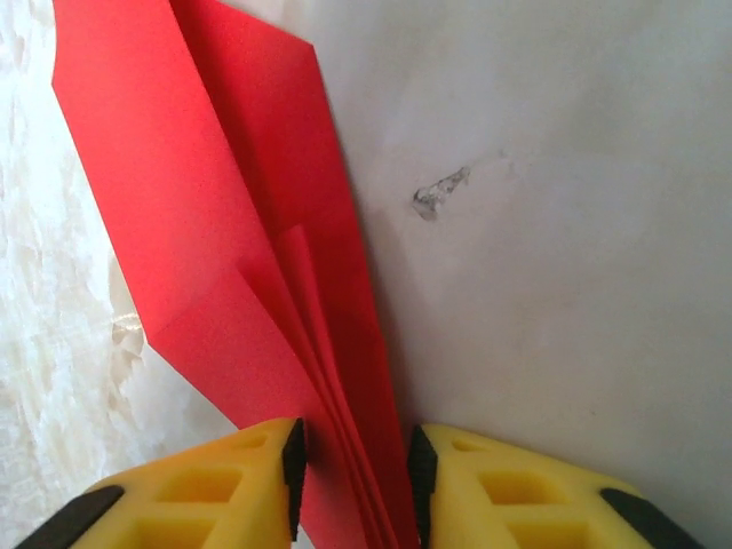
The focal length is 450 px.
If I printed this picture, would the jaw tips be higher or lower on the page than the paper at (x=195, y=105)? lower
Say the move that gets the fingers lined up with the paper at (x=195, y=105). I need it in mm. left: 40, up: 62
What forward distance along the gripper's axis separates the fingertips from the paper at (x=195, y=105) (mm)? 45
